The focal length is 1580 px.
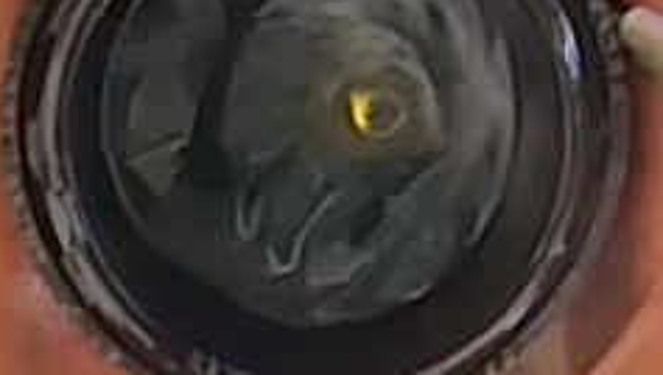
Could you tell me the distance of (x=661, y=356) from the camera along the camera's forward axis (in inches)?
10.95

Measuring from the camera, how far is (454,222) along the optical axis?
0.28 metres

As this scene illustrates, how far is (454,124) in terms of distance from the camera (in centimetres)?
28.4

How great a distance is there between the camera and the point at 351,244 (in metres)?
0.28

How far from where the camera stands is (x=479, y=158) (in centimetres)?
28.3
